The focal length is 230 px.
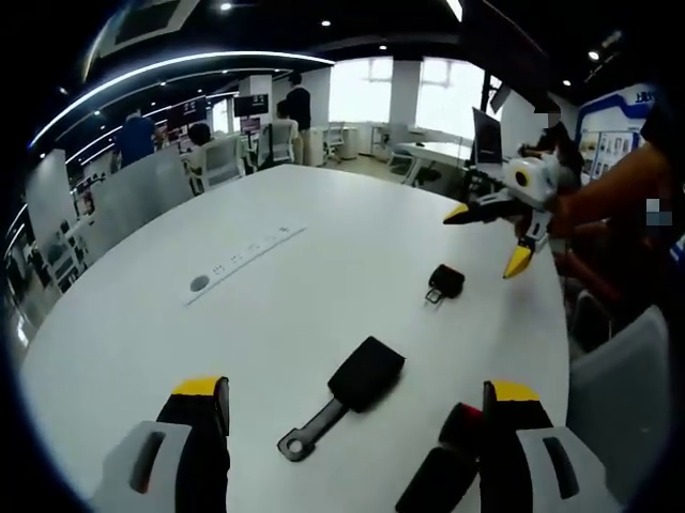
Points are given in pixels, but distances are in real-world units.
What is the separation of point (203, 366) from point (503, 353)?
0.391 m

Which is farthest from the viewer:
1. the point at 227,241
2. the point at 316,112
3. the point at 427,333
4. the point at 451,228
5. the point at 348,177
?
the point at 316,112

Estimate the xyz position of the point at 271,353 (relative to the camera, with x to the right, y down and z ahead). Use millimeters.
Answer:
(-98, 96, 246)

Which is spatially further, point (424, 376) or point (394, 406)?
point (424, 376)

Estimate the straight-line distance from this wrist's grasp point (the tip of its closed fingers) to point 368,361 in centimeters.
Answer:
10.4

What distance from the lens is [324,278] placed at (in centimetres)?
35.1

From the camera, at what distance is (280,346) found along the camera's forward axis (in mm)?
254

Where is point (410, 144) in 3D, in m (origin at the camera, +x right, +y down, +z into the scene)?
(0.540, -1.204, 1.827)

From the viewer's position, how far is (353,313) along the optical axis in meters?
0.298

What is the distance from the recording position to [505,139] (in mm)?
2591

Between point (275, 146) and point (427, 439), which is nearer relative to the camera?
point (427, 439)

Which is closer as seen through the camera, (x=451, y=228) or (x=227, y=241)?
(x=227, y=241)

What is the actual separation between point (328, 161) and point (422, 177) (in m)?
2.505

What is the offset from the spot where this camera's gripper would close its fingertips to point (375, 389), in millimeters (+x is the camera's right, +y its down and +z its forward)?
(18, 57, 85)

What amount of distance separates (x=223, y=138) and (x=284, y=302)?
7.628 ft

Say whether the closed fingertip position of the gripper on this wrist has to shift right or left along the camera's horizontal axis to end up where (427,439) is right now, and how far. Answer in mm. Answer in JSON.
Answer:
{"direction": "right", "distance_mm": 71}

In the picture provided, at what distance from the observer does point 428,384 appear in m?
0.219

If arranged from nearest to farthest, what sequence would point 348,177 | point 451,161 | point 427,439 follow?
point 427,439
point 348,177
point 451,161

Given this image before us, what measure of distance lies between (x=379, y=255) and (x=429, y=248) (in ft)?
0.357

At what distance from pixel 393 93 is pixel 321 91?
1725 millimetres

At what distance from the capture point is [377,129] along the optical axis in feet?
12.562

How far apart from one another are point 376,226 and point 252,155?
2.954m

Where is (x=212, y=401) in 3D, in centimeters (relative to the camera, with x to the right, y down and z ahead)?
(-5.6, 5.1, 6.6)

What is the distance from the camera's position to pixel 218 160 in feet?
5.935

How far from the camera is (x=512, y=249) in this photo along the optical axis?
1.453 ft

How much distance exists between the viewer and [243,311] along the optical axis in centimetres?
29.2

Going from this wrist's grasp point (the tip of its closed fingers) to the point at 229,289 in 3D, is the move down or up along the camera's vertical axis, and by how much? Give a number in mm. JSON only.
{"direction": "up", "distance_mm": 32}
